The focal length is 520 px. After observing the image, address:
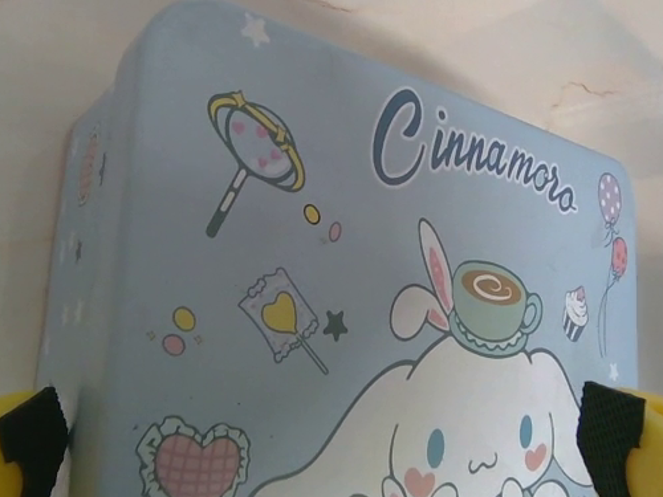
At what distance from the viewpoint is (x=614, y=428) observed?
0.087 metres

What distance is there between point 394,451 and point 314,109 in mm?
77

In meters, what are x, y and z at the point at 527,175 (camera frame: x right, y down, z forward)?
(0.055, -0.021, 0.149)

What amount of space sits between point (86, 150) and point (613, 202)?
16.1 centimetres

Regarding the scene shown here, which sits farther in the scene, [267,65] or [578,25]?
[578,25]

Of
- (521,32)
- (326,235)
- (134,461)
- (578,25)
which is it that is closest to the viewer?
(134,461)

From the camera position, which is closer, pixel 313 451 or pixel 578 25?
pixel 313 451

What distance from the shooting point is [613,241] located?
0.173 meters

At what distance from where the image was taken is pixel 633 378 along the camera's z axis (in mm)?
175

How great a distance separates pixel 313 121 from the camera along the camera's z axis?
0.111 metres

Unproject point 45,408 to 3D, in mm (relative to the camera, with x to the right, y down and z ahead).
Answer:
(-49, 28, 89)

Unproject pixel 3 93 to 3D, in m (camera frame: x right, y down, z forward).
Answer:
(-0.087, -0.041, 0.132)

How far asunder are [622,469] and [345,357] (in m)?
0.052

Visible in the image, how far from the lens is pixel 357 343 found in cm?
11.4

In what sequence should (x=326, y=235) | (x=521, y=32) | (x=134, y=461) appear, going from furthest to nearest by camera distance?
(x=521, y=32) > (x=326, y=235) > (x=134, y=461)

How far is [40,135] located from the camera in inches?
5.39

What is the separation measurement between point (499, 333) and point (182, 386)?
0.084 metres

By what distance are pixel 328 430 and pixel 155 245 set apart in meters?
0.051

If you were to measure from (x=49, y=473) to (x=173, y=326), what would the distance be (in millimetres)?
33

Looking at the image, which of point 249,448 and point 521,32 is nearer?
point 249,448

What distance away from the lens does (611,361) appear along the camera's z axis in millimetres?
168

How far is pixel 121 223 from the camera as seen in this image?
0.291 ft

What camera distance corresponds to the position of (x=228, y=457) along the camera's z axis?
0.313 ft
